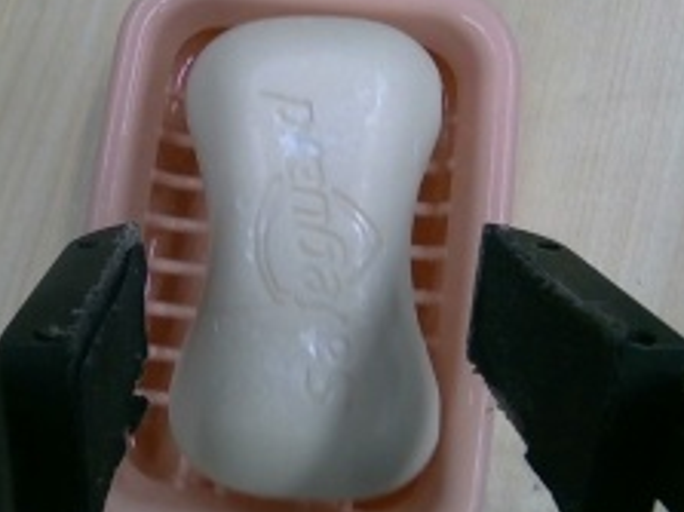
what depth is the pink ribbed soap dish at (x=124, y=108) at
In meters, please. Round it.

0.13 meters

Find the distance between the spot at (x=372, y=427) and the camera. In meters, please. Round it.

0.12 meters

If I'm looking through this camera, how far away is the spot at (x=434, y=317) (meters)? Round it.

0.14 meters

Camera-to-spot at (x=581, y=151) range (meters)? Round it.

0.17 meters

